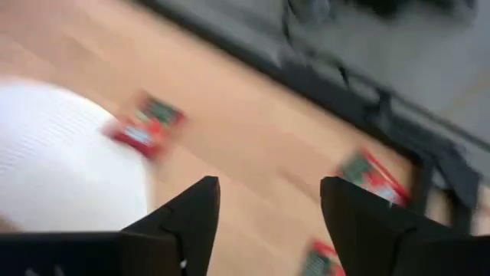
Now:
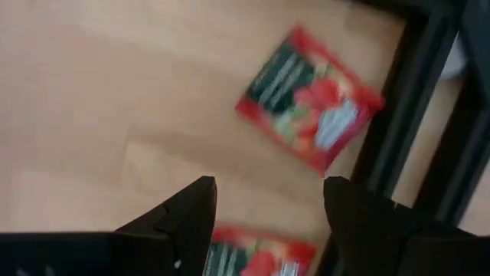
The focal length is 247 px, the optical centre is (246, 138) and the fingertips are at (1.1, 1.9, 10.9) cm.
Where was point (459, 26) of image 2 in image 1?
[438, 166]
